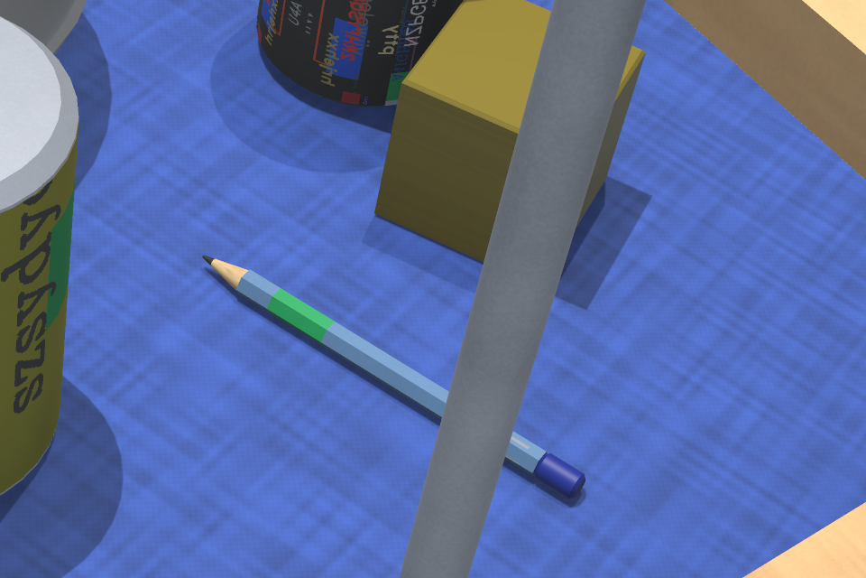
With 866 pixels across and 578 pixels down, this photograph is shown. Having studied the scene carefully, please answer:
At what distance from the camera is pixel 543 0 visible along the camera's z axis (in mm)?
706

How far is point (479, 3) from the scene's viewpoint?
61.5cm

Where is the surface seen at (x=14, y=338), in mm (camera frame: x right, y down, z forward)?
(-95, 11, 493)

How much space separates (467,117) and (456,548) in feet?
0.695

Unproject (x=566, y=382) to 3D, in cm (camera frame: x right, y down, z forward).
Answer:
(3.7, 2.6, 59.5)

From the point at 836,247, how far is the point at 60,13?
0.239 meters

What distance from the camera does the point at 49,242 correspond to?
0.482 m

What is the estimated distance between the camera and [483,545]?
552 mm

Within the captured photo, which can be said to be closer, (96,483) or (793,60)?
(793,60)

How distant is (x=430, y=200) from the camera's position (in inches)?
24.09

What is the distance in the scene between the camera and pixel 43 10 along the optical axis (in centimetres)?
62.1

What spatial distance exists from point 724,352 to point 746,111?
105 millimetres

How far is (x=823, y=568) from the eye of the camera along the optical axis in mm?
545

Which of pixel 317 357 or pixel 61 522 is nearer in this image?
pixel 61 522

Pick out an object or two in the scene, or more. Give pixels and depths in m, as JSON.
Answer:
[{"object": "pencil", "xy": [388, 370], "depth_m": 0.578}]

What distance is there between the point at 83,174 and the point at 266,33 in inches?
2.95

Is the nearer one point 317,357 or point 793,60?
point 793,60

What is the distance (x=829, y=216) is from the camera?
0.658 m
